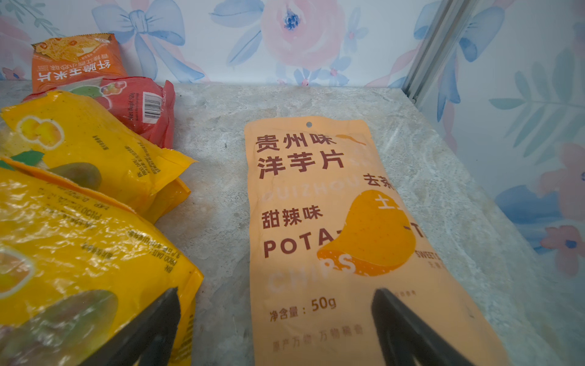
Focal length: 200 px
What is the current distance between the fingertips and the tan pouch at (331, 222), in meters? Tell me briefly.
Around 0.078 metres to the tan pouch at (331, 222).
